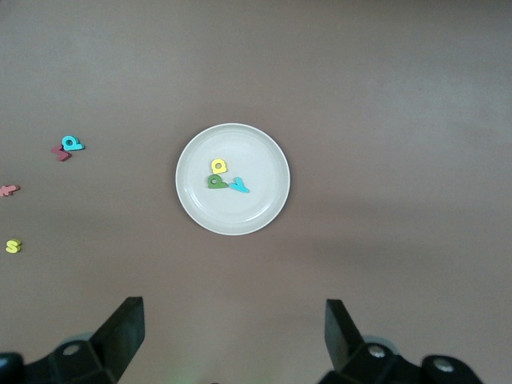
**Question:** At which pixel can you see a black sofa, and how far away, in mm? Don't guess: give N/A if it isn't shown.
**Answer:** N/A

